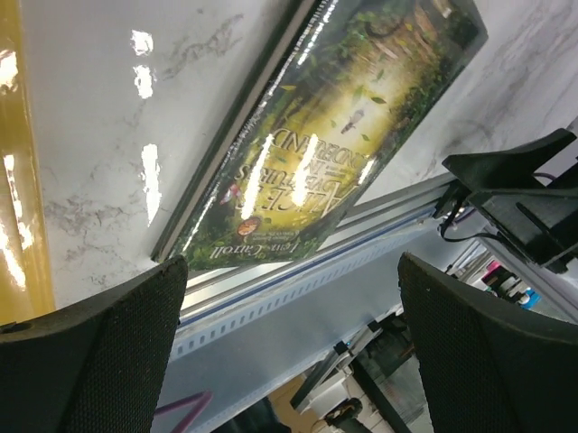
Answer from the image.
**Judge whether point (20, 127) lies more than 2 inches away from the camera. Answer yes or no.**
Yes

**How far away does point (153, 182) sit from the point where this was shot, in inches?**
6.9 inches

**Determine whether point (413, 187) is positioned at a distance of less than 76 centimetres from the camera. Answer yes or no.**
Yes

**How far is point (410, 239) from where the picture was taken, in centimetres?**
53.1 centimetres

